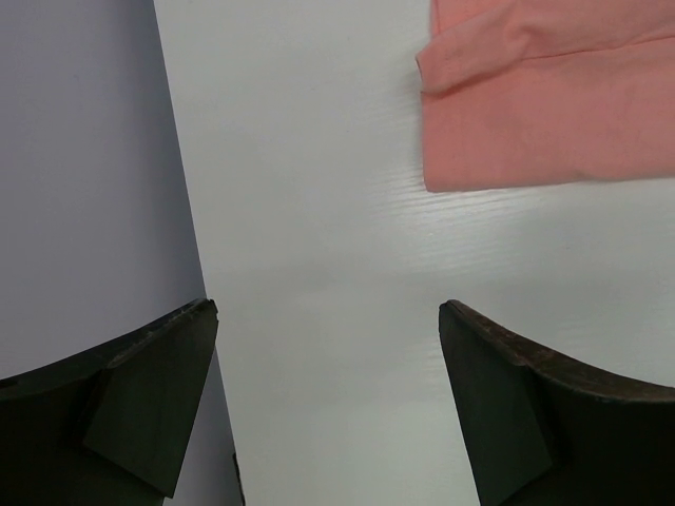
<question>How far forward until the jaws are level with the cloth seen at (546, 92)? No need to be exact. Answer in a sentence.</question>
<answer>That'd be 15 centimeters.</answer>
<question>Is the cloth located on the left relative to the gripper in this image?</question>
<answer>Nope</answer>
